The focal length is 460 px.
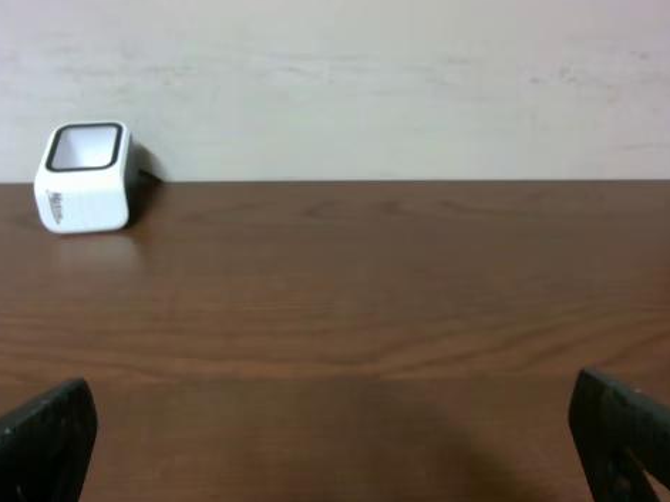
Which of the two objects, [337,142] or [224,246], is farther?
[337,142]

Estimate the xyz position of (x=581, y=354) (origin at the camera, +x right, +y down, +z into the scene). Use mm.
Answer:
(181, 76, 339)

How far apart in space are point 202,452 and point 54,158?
36.8 cm

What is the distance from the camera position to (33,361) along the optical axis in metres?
0.328

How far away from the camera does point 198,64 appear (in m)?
0.522

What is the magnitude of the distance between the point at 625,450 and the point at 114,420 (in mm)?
289

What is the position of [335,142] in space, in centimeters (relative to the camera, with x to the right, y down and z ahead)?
(0.0, -13.5, 57.8)

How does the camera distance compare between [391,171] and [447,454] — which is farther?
[391,171]

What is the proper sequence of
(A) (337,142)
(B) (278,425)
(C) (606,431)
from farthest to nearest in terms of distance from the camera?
(A) (337,142)
(B) (278,425)
(C) (606,431)

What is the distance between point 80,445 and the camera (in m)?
0.084

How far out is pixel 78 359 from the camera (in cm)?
33.1

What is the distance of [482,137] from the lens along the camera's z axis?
0.580m

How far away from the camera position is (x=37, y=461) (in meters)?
0.073

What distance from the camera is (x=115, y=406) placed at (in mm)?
295

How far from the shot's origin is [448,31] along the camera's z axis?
512 millimetres

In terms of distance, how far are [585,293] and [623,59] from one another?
12.46 inches

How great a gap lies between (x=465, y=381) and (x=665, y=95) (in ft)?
1.590

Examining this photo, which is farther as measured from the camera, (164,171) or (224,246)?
(164,171)

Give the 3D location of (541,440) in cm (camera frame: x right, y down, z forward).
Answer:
(12.4, 11.3, 27.7)

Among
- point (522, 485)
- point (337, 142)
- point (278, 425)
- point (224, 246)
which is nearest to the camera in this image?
point (522, 485)

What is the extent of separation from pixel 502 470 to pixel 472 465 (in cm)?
1.6

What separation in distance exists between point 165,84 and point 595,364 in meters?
0.514

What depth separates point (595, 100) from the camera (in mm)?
560
